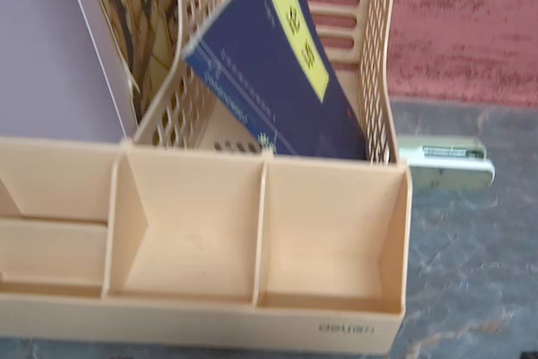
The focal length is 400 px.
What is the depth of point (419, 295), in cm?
28.0
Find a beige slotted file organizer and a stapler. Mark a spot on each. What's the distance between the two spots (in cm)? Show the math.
Beige slotted file organizer: pixel (132, 319), depth ≈ 21.6 cm
Stapler: pixel (446, 164), depth ≈ 34.3 cm
Difference across the image ≈ 21.9 cm
Depth difference = 34.3 − 21.6 = 12.7 cm
Total distance = √(difference across the image² + depth difference²) = √(21.9² + 12.7²) = 25.3 cm
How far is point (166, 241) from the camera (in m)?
0.250
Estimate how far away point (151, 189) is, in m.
0.233
